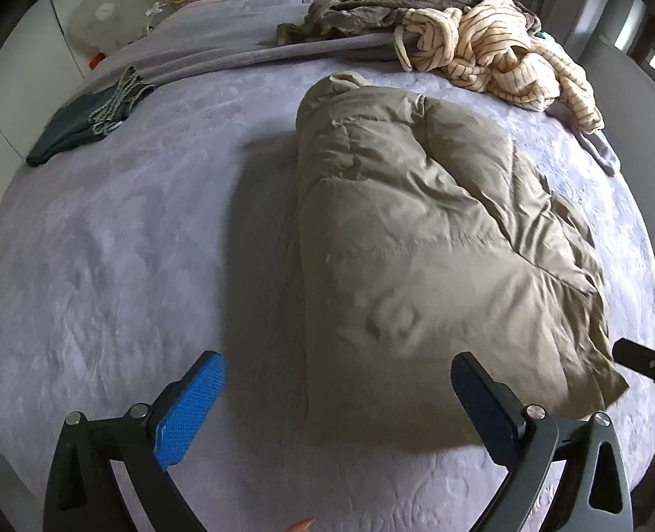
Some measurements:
Q: Okay, the surface at 377,263 versus the surface at 358,136: which one's closer to the camera?
A: surface at 377,263
Q: Next, the distance between the surface at 186,133 and the surface at 136,208. Measure in cm.
A: 15.0
Q: I'm wondering how far the surface at 427,264 is from the surface at 411,179. Measure in cm.
A: 6.4
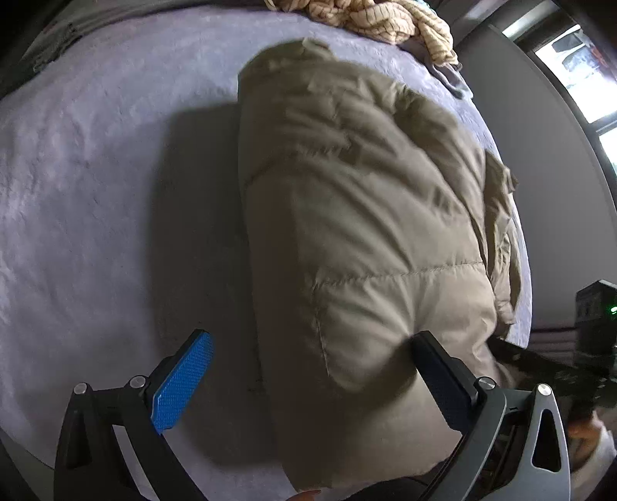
Q: Okay, the surface at 142,108 versus the surface at 354,403: which one's closer to the camera?
A: surface at 354,403
Q: Next, the distance between the surface at 213,157 and the surface at 354,403. Measure in cm.
A: 22.7
Q: I'm wondering how far the surface at 142,108 is from the surface at 180,296. Measure in cm.
A: 22.2
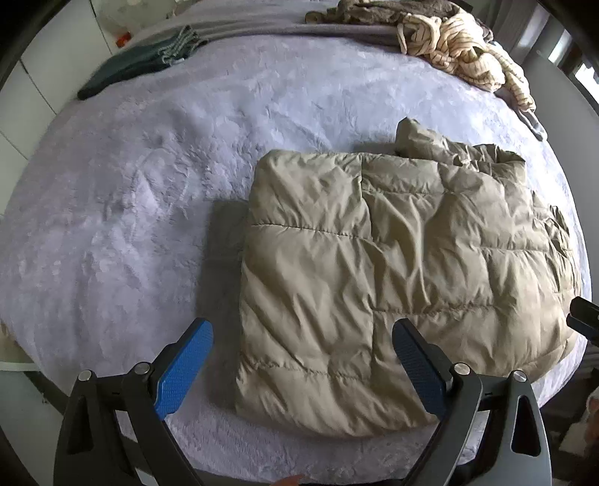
Q: Next, the distance between the surface at 221,362 and the surface at 159,110. Measure in cm.
A: 41.2
Q: I'm wondering how far the surface at 233,392 is from the surface at 226,386. Measure in cm.
A: 0.9
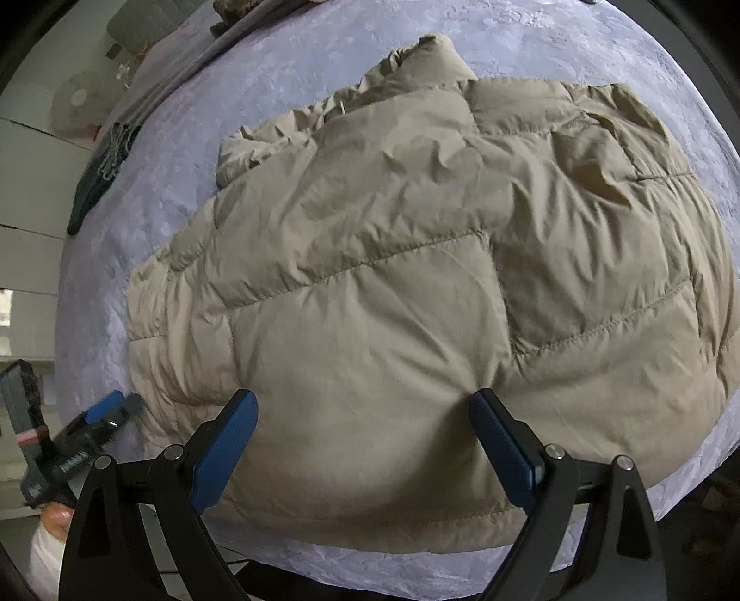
Q: Next, the distance between the surface at 515,499 and the surface at 542,376. Measure in cm.
A: 6.9
Q: I'm wondering how far the surface at 593,404 is from the surface at 321,222. Measure in cm.
A: 17.3
